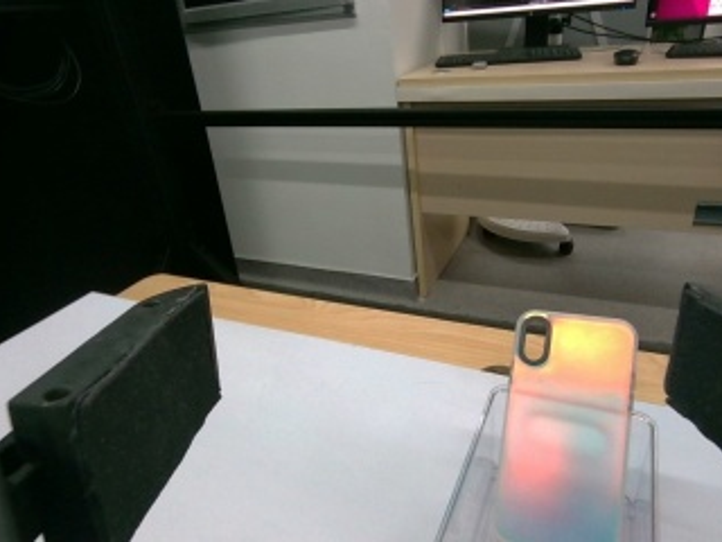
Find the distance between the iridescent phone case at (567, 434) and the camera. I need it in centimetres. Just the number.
29
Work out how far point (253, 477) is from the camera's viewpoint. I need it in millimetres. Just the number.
375
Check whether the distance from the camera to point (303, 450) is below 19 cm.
no
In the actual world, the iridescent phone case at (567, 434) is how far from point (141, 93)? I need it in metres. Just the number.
1.50
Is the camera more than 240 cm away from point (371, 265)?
no
